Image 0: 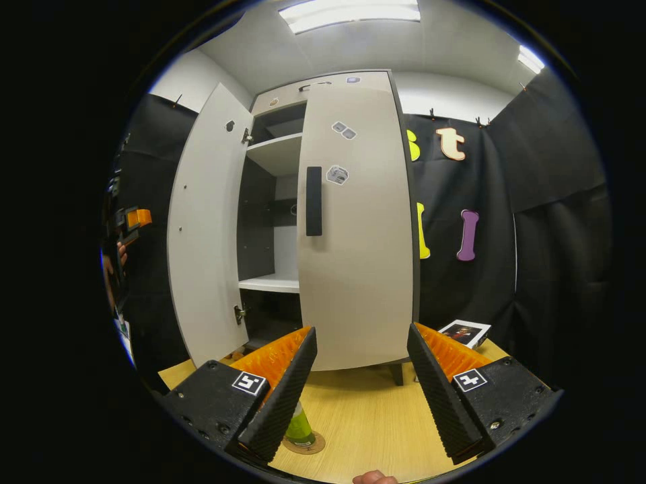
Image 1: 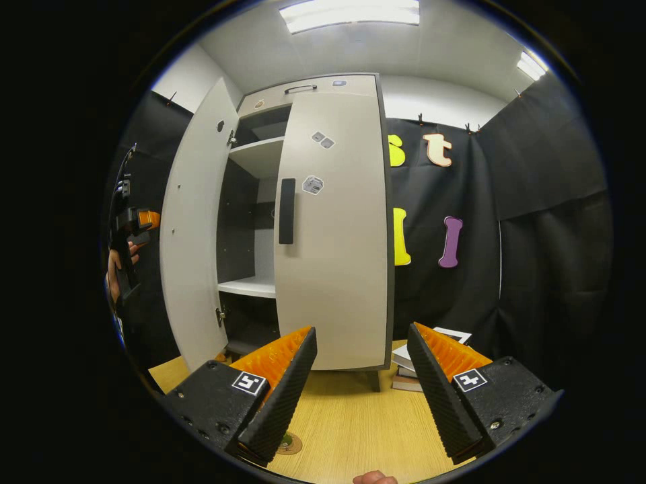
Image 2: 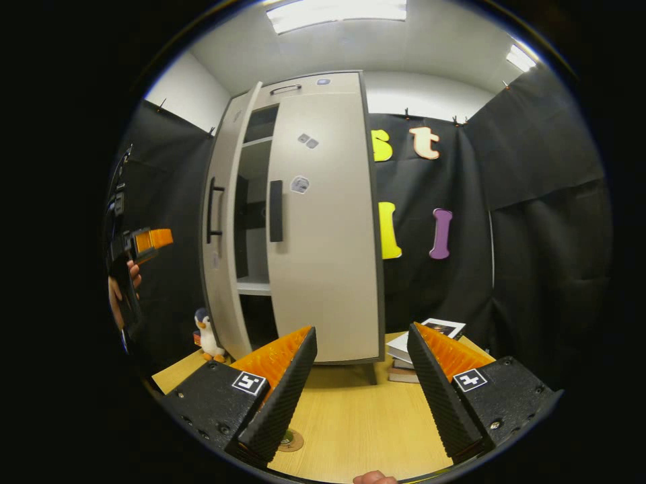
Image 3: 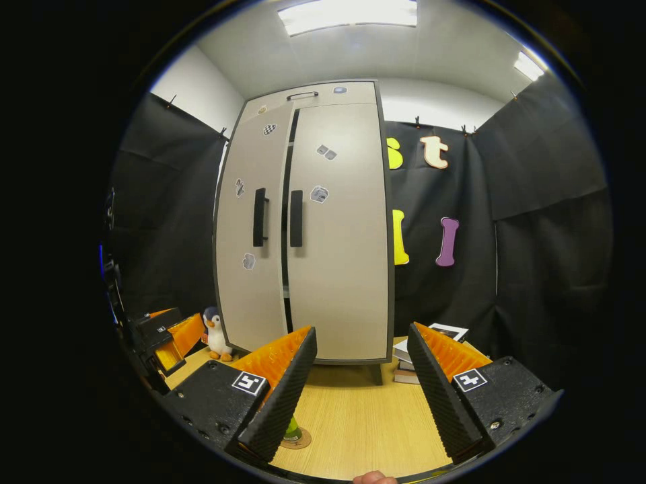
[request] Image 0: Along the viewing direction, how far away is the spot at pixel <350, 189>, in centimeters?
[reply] About 36.8 cm.
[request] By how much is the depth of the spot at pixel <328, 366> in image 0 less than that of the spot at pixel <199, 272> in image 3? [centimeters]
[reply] 52.6 cm.
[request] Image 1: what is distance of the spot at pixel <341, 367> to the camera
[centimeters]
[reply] About 34.4 cm.
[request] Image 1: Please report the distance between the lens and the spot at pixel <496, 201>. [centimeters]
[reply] About 77.2 cm.
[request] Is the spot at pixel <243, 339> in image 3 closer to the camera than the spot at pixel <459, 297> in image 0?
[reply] Yes.
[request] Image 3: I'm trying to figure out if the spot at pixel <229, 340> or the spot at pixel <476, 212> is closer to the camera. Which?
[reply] The spot at pixel <229, 340>.
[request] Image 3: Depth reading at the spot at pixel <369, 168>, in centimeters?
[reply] About 40.4 cm.
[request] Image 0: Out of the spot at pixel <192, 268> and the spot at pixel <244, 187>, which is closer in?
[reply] The spot at pixel <192, 268>.
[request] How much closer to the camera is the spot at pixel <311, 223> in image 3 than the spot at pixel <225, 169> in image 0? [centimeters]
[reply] 7.9 cm.
